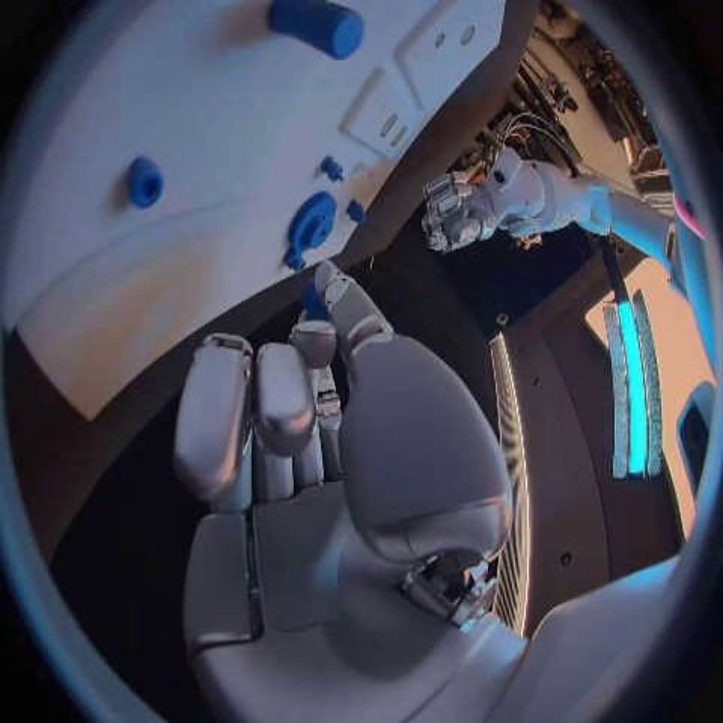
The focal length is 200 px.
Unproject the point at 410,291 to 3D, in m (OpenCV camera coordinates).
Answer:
(0.447, -0.460, 1.581)

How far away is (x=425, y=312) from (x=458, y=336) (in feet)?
1.765

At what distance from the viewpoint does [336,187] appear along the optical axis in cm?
18.7

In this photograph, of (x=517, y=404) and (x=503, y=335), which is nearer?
(x=517, y=404)

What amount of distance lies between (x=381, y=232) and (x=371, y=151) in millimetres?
366

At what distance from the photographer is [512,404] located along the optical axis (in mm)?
1692

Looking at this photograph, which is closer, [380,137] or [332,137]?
[332,137]

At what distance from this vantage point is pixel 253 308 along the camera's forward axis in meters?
0.253

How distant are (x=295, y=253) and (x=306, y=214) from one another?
1.85 inches

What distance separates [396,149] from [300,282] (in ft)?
0.725

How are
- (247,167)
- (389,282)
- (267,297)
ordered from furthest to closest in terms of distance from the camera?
(389,282)
(267,297)
(247,167)

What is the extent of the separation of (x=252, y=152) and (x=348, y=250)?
347 millimetres

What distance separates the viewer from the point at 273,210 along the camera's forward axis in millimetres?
139

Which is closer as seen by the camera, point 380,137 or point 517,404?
point 380,137

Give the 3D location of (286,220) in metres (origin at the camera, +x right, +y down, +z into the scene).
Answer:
(-0.064, -0.105, 0.165)

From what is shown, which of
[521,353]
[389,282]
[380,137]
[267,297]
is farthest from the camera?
[521,353]

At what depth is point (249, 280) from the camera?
0.607 ft

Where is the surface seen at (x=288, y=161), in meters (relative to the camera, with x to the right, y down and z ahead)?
(-0.047, -0.112, 0.112)

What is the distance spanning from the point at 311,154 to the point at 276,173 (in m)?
0.032

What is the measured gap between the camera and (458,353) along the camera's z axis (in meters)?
1.663

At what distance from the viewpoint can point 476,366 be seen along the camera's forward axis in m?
1.848

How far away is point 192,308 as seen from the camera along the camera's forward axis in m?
0.133

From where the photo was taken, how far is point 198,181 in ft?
0.222
